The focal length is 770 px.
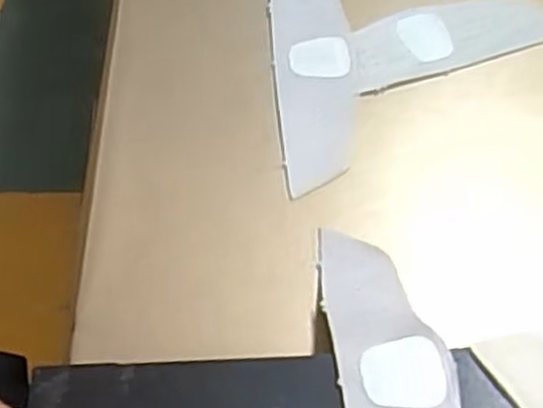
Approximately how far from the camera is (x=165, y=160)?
0.468 m

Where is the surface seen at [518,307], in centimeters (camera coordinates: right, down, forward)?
(13.6, 5.7, 42.8)

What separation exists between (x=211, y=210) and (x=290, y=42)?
0.425 feet

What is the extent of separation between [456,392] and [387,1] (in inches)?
10.69

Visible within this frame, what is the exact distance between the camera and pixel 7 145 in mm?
1369

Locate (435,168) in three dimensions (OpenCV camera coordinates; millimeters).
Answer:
(99, -21, 464)

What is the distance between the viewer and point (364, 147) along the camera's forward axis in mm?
467

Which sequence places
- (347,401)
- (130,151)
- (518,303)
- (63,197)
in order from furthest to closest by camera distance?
1. (63,197)
2. (130,151)
3. (518,303)
4. (347,401)

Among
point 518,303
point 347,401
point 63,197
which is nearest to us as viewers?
point 347,401

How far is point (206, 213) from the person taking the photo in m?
0.447

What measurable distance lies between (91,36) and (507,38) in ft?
3.566

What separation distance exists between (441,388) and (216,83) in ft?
0.773

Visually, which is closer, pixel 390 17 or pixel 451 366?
pixel 451 366

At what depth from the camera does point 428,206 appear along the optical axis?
454mm

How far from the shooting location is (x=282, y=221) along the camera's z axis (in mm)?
443

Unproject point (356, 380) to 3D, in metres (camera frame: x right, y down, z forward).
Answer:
(0.040, 0.083, 0.371)

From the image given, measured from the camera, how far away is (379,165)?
46.3 centimetres

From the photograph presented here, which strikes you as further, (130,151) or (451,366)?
(130,151)

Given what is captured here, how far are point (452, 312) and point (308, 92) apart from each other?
0.161 m

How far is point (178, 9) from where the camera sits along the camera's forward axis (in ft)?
1.729

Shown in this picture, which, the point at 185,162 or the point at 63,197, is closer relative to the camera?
the point at 185,162

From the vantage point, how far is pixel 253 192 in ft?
1.489

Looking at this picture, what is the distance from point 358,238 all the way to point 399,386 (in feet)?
0.321
